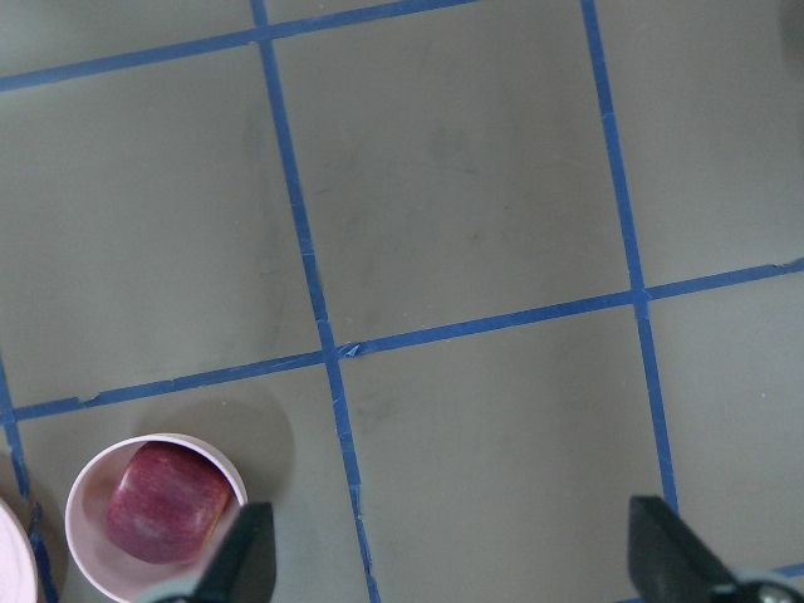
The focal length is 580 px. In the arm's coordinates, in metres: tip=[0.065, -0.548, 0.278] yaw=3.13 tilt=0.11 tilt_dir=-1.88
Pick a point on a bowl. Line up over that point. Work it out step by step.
Bowl: at (118, 574)
Where the gripper would land: (412, 381)
Gap right in the image ≈ -0.206 m
Gap up in the image ≈ -0.124 m
Image right, in the arm's axes = (cos(yaw), sin(yaw)) = (cos(3.13), sin(3.13)) = (-1.000, 0.012)
Image up, in the arm's axes = (-sin(yaw), cos(yaw)) = (-0.012, -1.000)
Move = gap right * image right + gap up * image up = -0.206 * (-1.000, 0.012) + (-0.124) * (-0.012, -1.000) = (0.207, 0.122) m
Target = tip + move = (0.065, -0.548) + (0.207, 0.122) = (0.272, -0.426) m
Length of the move = sqrt(0.207^2 + 0.122^2) = 0.240 m
Lined up to begin with (within 0.02 m)? 0.240 >= 0.02, so no
